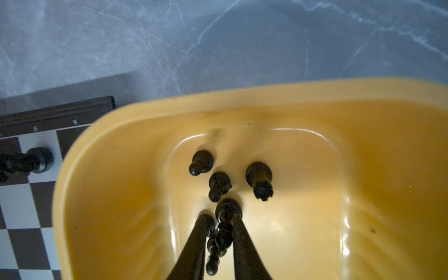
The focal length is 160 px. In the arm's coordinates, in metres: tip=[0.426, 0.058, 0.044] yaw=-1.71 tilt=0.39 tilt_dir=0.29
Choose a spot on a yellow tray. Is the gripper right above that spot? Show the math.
Yellow tray: at (145, 113)
Going straight down, the gripper lands at: (218, 219)
Gap right in the image ≈ -0.019 m
Gap up in the image ≈ 0.061 m
Image right, in the arm's axes = (cos(yaw), sin(yaw)) = (cos(-1.71), sin(-1.71)) = (-0.139, -0.990)
Image up, in the arm's axes = (-sin(yaw), cos(yaw)) = (0.990, -0.139)
Move = gap right × image right + gap up × image up = -0.019 × (-0.139, -0.990) + 0.061 × (0.990, -0.139) = (0.063, 0.010) m
Target = tip + move = (0.426, 0.058) + (0.063, 0.010) = (0.489, 0.068) m
Distance to move = √(0.063² + 0.010²) = 0.064 m
Lined up (within 0.02 m)? 0.064 ≥ 0.02, so no
